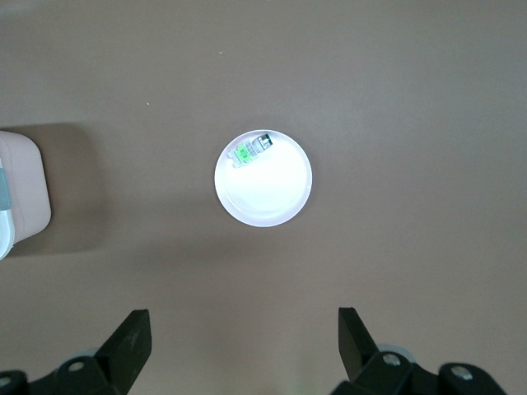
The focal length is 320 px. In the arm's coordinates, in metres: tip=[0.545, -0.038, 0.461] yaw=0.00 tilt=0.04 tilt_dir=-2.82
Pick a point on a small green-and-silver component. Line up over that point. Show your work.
Small green-and-silver component: at (245, 152)
Where the gripper would land: (266, 198)
Offset right in the image ≈ -0.036 m
Offset up in the image ≈ 0.089 m
Image right, in the arm's axes = (cos(yaw), sin(yaw)) = (cos(0.00), sin(0.00)) = (1.000, 0.000)
Image up, in the arm's axes = (-sin(yaw), cos(yaw)) = (0.000, 1.000)
Move = offset right · image right + offset up · image up = -0.036 · (1.000, 0.000) + 0.089 · (0.000, 1.000) = (-0.036, 0.089) m
New position = tip + move = (0.545, -0.038) + (-0.036, 0.089) = (0.509, 0.051) m
Distance to move = √((-0.036)² + 0.089²) = 0.096 m
Lined up before moving (within 0.02 m)? 0.096 ≥ 0.02, so no
